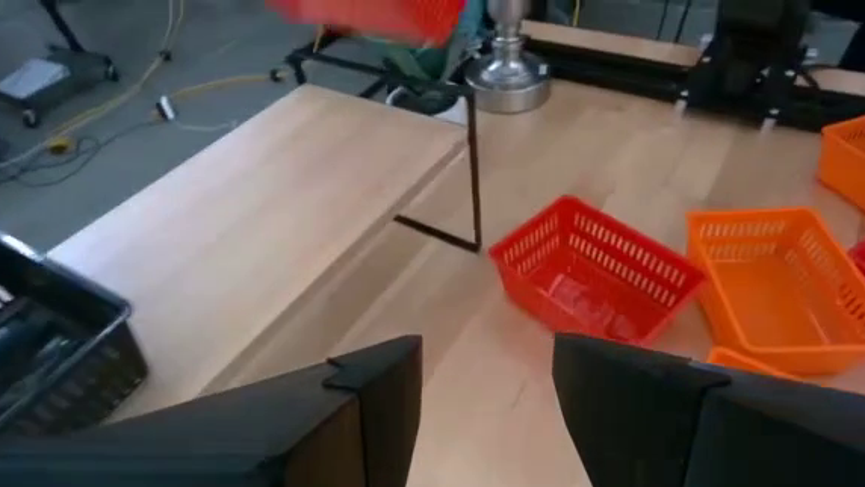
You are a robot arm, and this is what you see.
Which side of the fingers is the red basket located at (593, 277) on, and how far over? Probably 14.3 centimetres to the right.
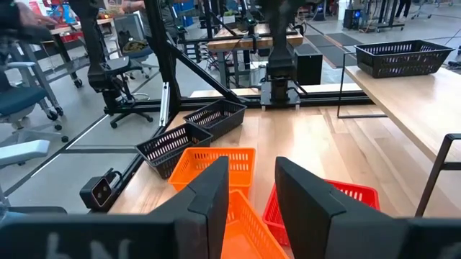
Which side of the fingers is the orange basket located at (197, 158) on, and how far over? Probably 8.2 centimetres to the left.
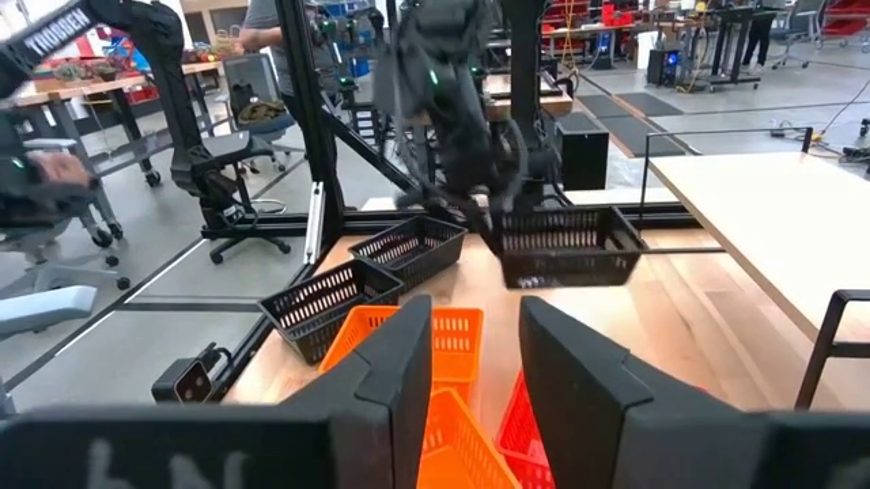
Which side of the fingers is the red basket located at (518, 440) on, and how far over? Probably 5.8 centimetres to the right.
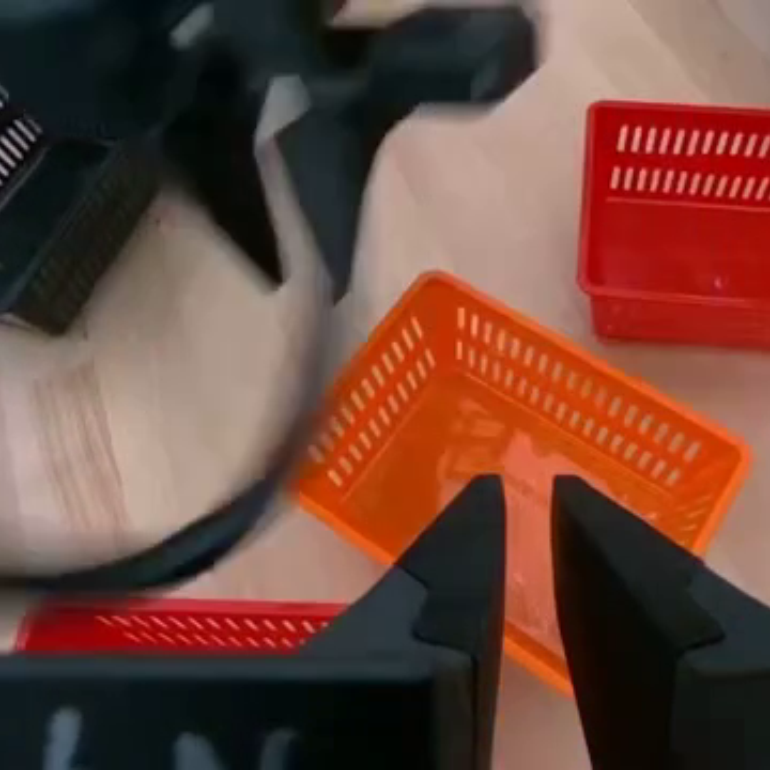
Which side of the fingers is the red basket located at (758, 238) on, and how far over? Probably 14.2 centimetres to the right.
